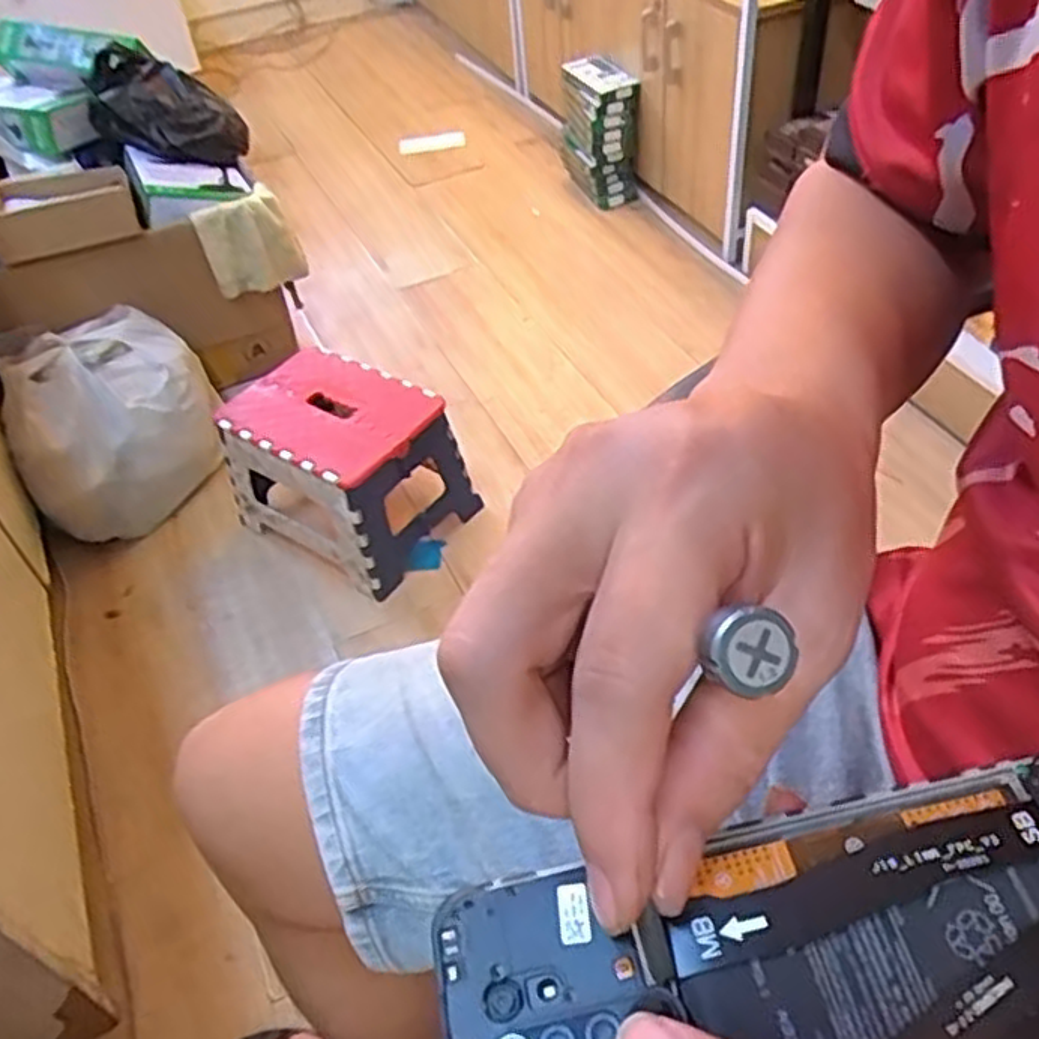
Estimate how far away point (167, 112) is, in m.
1.537
